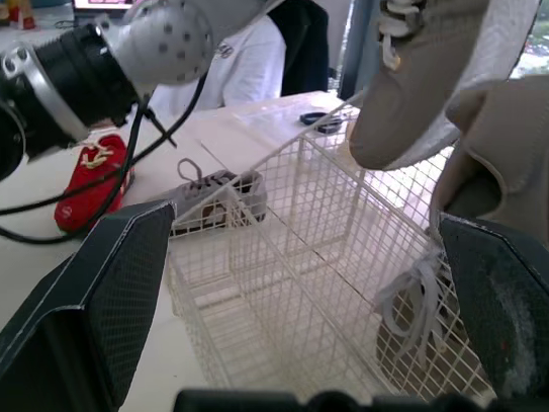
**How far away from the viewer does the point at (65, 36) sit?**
Looks like 25.0 cm.

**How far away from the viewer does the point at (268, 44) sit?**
Looks like 88.9 cm.

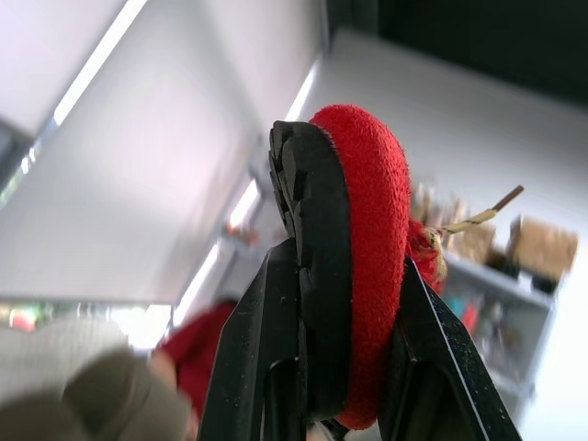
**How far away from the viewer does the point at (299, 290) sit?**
Looks like 6.8 cm.

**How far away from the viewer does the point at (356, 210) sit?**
Looks like 6.7 cm.

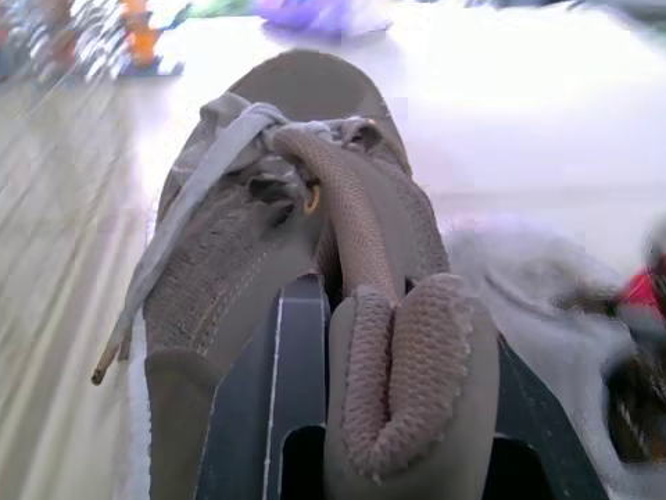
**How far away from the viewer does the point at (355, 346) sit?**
Looks like 6.4 cm.

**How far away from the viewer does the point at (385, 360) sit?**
Looks like 6.4 cm.

